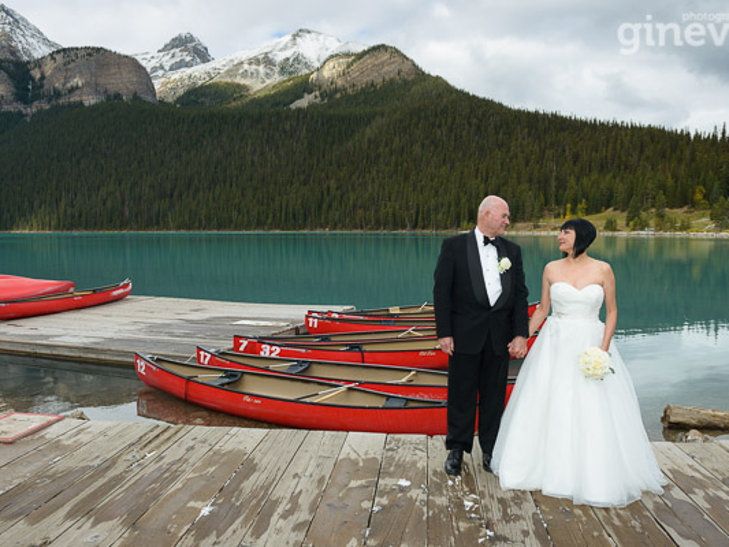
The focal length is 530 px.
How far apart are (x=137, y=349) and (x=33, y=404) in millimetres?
2648

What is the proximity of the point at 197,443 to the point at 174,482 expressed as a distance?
2.57ft

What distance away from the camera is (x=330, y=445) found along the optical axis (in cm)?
484

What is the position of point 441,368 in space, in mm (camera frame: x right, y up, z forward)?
(1926, -2388, 13213)

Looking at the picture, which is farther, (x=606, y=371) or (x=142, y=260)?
(x=142, y=260)

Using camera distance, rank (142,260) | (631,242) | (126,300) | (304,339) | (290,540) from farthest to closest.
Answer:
(631,242), (142,260), (126,300), (304,339), (290,540)

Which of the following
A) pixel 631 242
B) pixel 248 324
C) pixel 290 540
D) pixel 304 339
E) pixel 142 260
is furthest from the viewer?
pixel 631 242

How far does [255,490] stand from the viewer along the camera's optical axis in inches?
156

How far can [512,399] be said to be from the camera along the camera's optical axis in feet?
14.0

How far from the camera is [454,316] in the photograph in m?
4.25

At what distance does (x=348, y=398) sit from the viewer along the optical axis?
8.54 m

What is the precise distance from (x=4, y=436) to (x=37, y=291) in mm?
19443

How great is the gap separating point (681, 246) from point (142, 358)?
233 ft

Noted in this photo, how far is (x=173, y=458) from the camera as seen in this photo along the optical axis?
4584mm

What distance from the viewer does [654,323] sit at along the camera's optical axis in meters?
23.0

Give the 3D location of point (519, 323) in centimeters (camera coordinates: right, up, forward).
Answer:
(125, -41, 424)

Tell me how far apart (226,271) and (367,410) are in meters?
39.4

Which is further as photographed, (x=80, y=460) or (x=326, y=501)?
(x=80, y=460)

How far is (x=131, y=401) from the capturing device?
12.2 meters

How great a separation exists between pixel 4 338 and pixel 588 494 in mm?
17140

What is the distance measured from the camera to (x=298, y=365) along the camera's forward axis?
403 inches

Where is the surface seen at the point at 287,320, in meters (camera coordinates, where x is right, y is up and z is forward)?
(-2.58, -1.60, 18.01)

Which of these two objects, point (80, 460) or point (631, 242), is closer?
point (80, 460)
